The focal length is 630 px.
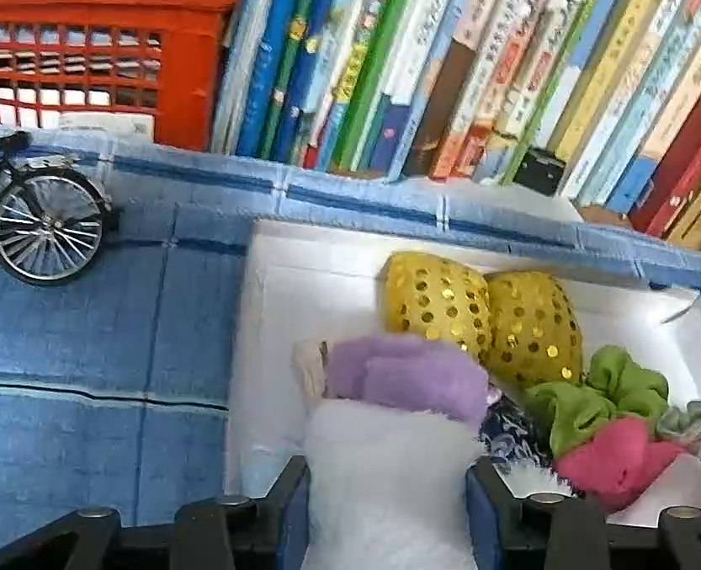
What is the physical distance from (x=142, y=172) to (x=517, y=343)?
0.233 meters

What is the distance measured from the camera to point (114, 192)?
34.8 centimetres

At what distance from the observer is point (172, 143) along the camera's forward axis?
1.166 feet

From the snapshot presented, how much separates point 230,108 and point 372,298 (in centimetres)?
14.9

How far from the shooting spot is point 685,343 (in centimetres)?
37.7

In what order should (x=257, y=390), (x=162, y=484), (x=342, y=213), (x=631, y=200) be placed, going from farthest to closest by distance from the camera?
(x=631, y=200) → (x=342, y=213) → (x=257, y=390) → (x=162, y=484)

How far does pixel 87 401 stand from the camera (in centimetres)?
26.7

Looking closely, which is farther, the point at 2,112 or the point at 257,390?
the point at 2,112

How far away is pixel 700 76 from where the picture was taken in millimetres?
402

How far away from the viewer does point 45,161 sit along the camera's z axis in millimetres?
327

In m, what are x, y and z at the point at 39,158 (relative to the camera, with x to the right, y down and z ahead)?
(-0.180, -0.074, 0.328)

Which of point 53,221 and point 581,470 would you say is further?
point 53,221

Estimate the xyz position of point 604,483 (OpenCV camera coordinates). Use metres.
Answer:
(0.115, 0.090, 0.260)

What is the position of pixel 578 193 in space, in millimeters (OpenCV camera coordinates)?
(187, -78, 493)

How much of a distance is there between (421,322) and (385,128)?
6.50 inches

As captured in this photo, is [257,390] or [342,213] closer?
[257,390]

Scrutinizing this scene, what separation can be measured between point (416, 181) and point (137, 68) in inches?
8.62

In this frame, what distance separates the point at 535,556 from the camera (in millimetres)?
92

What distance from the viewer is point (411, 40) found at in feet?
1.217

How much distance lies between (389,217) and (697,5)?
268 mm

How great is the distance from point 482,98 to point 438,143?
4.8 cm

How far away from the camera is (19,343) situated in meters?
0.276

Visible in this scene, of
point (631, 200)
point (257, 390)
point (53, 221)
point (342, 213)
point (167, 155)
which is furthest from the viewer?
point (631, 200)
